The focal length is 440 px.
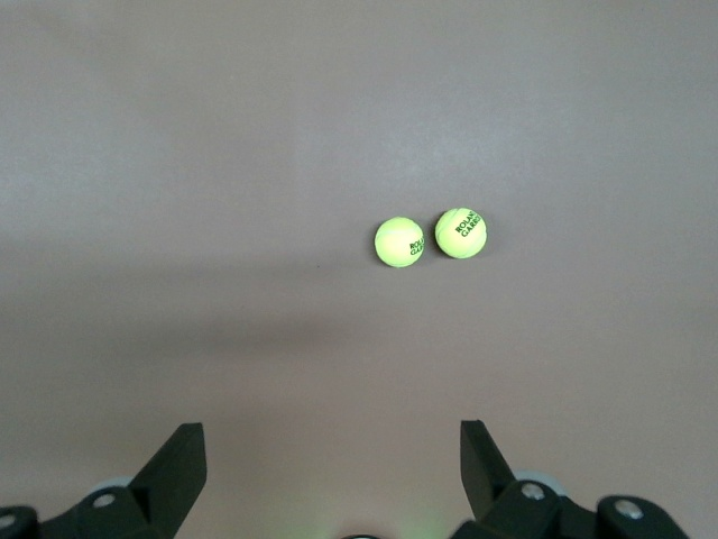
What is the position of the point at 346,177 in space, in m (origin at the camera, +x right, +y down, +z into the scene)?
(-0.022, -0.133, 0.620)

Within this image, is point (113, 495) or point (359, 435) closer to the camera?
point (113, 495)

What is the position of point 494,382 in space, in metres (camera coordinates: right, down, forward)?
(0.205, 0.171, 0.669)

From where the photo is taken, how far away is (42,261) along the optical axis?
2.112 feet

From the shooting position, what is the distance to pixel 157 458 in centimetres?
12.3

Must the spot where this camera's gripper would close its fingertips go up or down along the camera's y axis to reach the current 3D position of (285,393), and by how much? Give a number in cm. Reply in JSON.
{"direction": "down", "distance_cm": 13.1}

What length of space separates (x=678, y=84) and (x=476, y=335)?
0.444 m

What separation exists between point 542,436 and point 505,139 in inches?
18.11

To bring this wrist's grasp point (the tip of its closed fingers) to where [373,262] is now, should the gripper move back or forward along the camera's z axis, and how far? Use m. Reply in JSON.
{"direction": "forward", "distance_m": 0.476}

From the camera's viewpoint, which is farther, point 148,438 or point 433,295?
point 148,438

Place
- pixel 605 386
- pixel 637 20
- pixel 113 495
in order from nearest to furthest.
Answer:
pixel 113 495
pixel 637 20
pixel 605 386

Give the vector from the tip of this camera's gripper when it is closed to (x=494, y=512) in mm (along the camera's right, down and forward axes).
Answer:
(42, -3, -63)

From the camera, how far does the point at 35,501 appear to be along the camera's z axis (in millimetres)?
712

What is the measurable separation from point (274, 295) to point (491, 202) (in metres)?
0.346

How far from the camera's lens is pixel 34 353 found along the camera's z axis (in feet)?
2.192

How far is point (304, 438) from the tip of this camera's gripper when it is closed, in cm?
56.9

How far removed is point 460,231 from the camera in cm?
57.0

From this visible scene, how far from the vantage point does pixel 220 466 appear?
69.9cm

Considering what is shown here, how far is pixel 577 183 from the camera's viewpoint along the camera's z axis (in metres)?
0.617

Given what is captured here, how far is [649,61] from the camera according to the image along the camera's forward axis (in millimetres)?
585

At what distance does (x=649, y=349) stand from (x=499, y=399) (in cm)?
23.7

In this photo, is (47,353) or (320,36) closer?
(320,36)

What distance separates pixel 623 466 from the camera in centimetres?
69.0

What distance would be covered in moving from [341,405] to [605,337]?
1.366 feet

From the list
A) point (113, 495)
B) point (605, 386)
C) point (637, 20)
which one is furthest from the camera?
point (605, 386)

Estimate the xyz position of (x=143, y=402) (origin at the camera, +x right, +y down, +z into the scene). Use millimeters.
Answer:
(-345, 208, 681)

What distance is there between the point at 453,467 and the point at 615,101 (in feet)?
1.951
